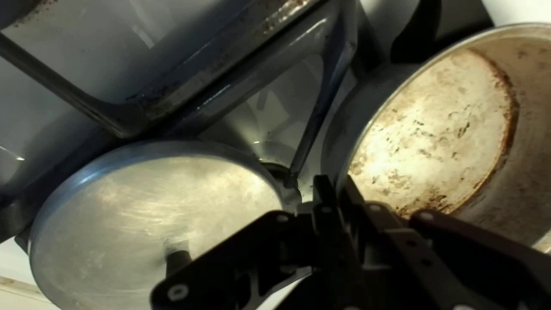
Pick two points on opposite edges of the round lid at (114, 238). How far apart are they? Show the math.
Real size ~ 13.7 cm
Opposite edges: (44, 293), (231, 149)
Size in pixels = sqrt((231 - 44)**2 + (293 - 149)**2) = 236 px
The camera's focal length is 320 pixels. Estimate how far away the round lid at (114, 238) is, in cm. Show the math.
Distance from the camera = focal length * real size / size in pixels = 320 * 13.7 / 236 = 18.6 cm
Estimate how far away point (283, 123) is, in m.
0.228
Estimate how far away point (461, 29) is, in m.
0.140
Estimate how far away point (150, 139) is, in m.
0.176
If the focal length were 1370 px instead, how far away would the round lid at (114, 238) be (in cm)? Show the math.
Distance from the camera = focal length * real size / size in pixels = 1370 * 13.7 / 236 = 79.5 cm
